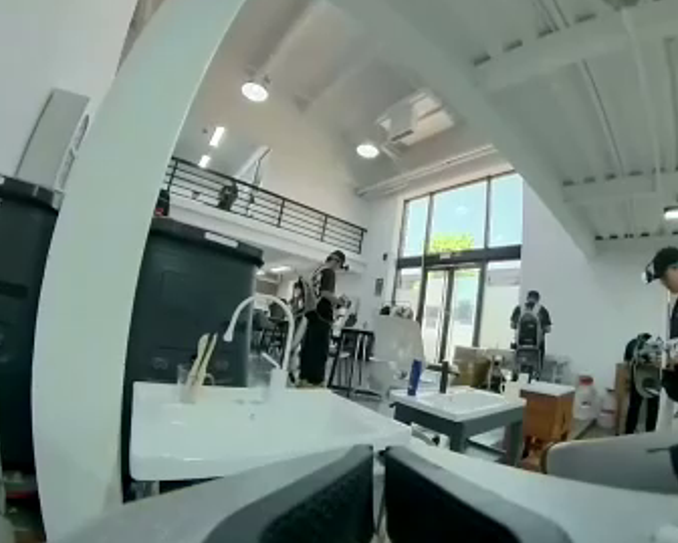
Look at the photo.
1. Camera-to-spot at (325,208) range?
7.09 meters or so.
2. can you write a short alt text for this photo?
a bright, high-ceilinged workspace with sinks, dark bins and several people standing around.
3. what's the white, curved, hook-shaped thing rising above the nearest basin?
faucet
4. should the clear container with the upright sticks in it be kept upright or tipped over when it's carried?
upright
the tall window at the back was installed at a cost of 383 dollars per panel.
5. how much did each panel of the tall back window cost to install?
383 dollars
